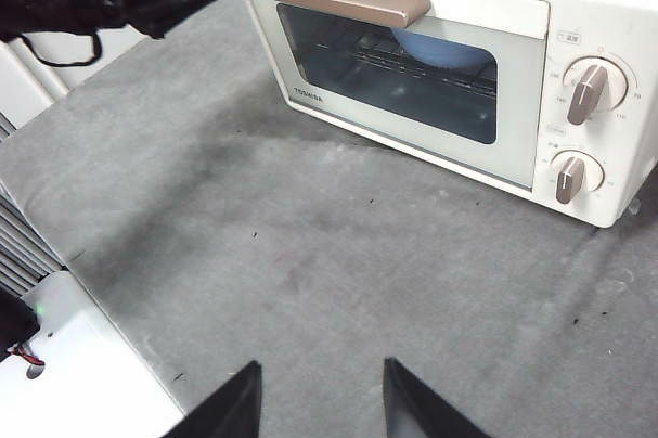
Tell me which way, left or right, the TCP should go for the blue bowl at pixel (433, 51). right
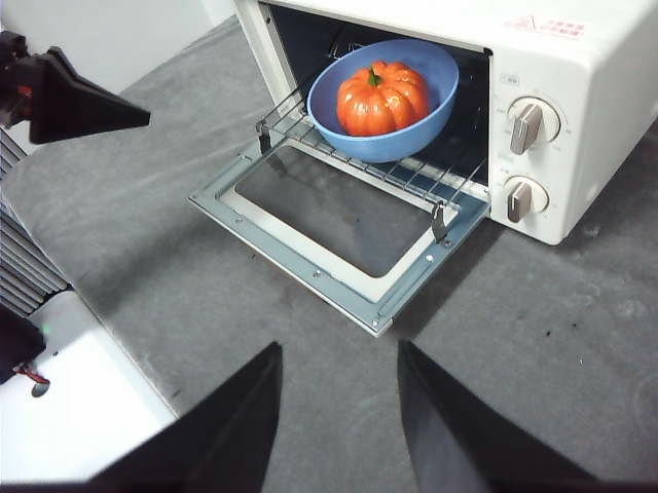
Tell me which way, left or right, the TCP should go for the blue bowl at pixel (428, 59). right
